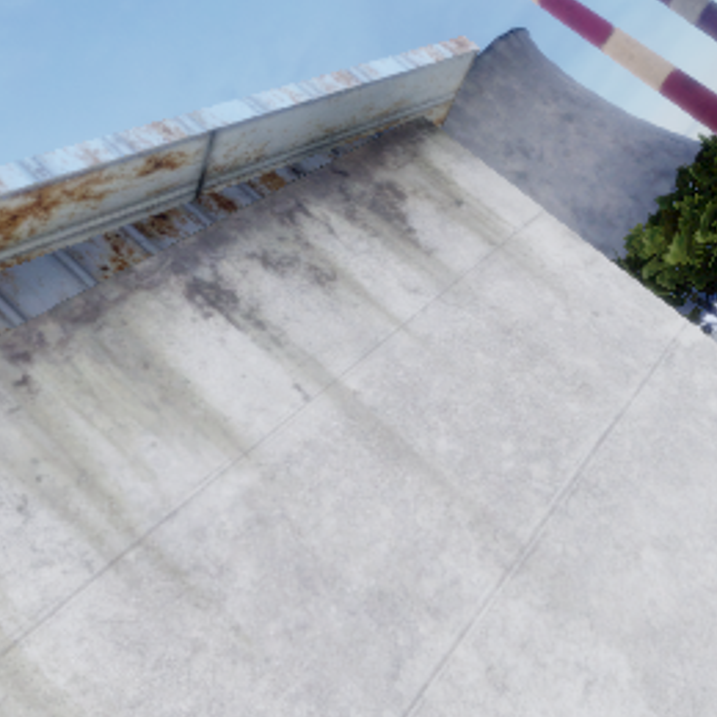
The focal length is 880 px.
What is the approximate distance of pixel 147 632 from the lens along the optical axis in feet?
13.3

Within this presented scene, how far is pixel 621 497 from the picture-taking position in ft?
17.4

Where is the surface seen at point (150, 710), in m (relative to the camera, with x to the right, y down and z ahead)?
(-0.82, 1.38, 3.90)

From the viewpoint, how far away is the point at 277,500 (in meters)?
4.62

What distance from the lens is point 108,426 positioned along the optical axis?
4.58 meters

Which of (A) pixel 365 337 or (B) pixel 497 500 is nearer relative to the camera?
(B) pixel 497 500

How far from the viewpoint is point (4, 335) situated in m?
4.70

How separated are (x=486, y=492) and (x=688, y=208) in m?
23.1

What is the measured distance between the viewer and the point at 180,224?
5526 mm

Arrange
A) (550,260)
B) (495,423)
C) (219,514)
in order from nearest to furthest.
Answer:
(219,514) → (495,423) → (550,260)

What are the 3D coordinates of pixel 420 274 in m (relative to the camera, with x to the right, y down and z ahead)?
(0.43, -0.60, 5.93)

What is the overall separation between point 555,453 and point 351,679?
1.87 meters

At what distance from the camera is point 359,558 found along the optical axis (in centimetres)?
457

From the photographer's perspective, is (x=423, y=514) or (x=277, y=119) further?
(x=277, y=119)

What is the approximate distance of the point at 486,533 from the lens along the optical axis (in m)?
4.88

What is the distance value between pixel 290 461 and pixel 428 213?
2.39 meters

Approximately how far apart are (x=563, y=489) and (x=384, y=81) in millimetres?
3113

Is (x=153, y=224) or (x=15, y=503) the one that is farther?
(x=153, y=224)

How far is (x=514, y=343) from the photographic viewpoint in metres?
5.81

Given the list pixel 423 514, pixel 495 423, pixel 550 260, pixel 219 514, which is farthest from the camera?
pixel 550 260

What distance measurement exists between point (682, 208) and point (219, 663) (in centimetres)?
2506

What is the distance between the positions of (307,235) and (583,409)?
2112 millimetres

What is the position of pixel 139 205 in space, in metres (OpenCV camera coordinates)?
(-1.30, -0.95, 5.32)
